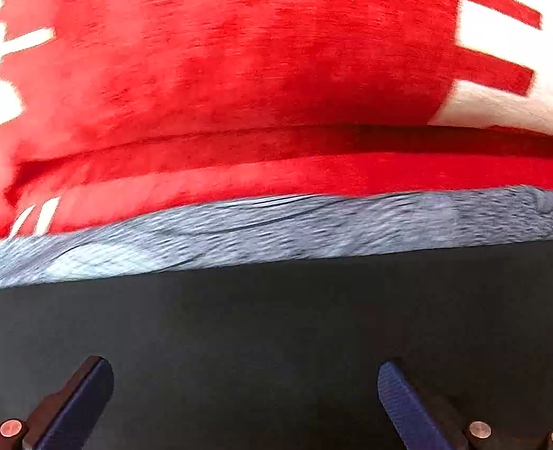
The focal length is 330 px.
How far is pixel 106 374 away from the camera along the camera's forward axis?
0.308ft

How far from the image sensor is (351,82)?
0.15 meters

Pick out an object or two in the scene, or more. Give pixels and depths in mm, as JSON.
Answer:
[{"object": "black pants", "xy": [241, 381], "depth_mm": 144}, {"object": "grey patterned strip", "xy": [241, 238], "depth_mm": 159}, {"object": "red blanket", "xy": [267, 37], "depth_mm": 125}]

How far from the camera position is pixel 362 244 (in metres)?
0.16

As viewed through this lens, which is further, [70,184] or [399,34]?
[70,184]

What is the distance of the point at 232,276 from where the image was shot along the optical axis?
0.523ft

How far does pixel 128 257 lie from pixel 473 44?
0.21 metres

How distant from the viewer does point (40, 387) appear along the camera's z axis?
14.1 centimetres

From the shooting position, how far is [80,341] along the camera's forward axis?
151 millimetres

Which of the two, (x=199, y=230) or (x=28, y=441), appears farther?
(x=199, y=230)

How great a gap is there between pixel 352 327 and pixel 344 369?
2.1 centimetres

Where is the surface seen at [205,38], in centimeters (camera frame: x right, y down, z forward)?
(-2.8, -8.2, 12.3)

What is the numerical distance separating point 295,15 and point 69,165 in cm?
19.7

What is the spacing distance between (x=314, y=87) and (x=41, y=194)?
21.7 centimetres

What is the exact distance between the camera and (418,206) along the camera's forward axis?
160 mm

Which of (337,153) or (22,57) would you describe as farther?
(337,153)

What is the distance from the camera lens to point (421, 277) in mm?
157

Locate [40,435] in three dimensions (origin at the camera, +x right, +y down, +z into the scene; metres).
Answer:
(-0.058, 0.051, 0.052)
